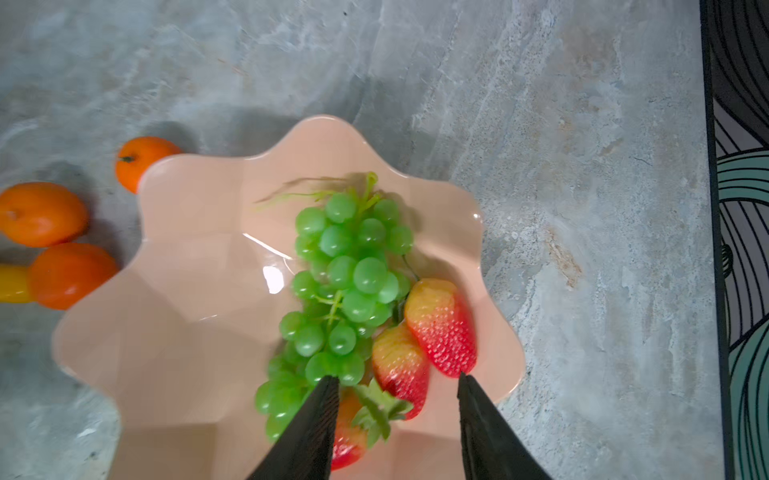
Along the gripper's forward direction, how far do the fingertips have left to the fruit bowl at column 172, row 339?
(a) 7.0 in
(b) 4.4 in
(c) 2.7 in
c
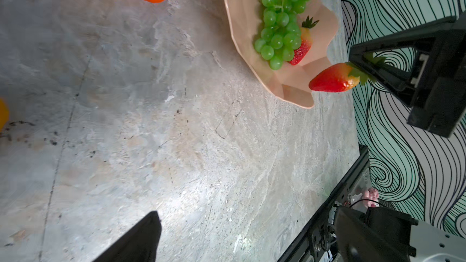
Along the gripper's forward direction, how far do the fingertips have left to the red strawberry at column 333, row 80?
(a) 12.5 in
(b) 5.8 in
b
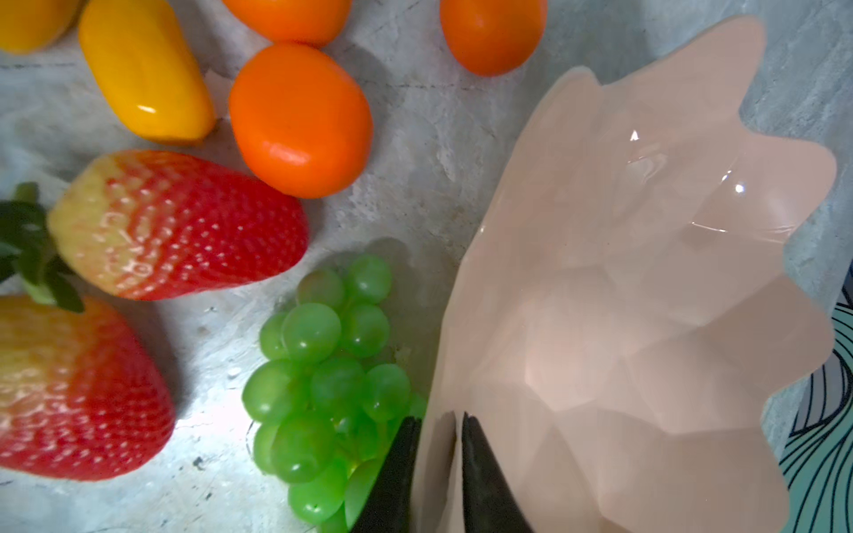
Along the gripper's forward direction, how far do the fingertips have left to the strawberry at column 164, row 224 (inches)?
0.5 in.
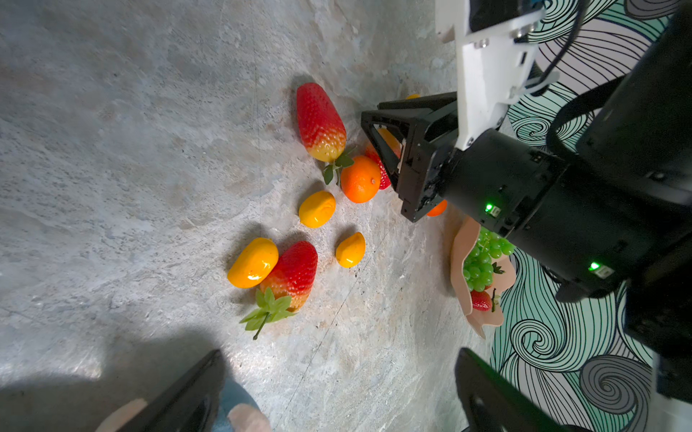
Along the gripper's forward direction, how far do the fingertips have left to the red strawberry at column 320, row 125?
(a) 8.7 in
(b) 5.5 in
b
